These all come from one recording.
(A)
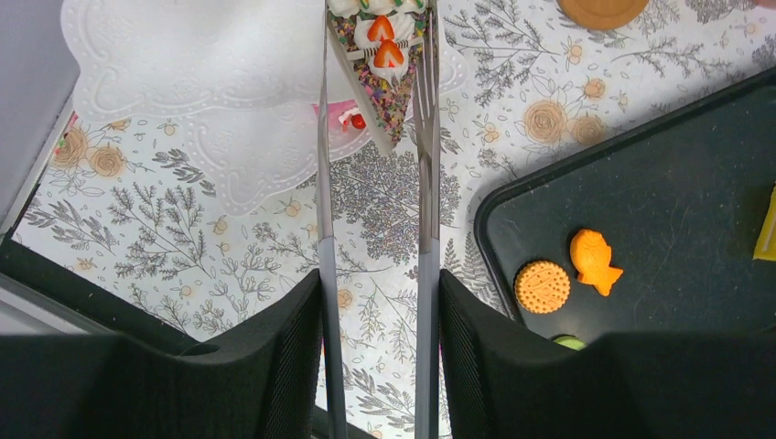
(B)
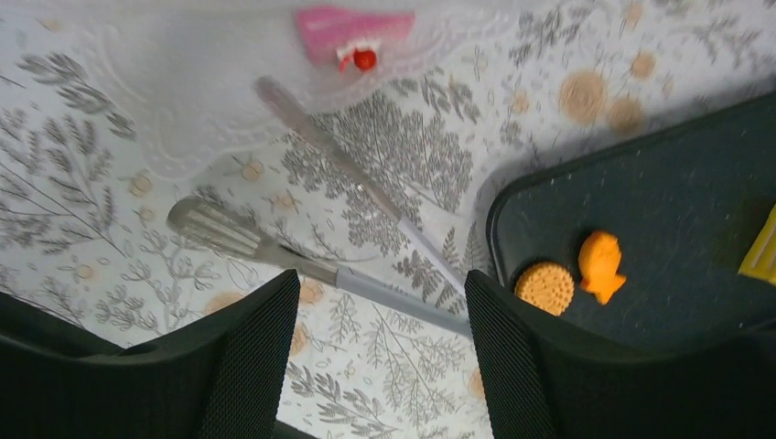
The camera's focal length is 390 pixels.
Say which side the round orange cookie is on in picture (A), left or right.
right
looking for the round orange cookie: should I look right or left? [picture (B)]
right
